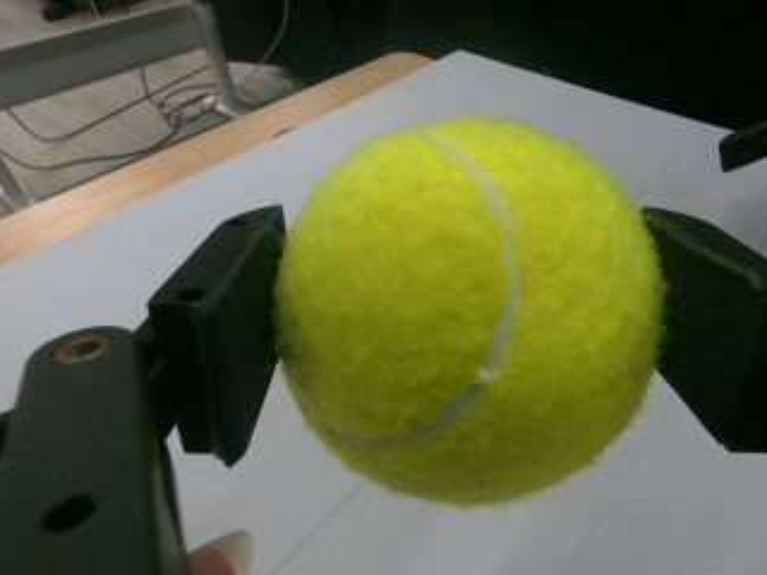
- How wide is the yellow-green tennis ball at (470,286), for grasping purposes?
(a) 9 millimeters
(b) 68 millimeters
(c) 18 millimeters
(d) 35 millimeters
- b
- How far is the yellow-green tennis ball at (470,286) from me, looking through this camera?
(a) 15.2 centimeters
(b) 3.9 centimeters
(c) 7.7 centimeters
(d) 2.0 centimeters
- c
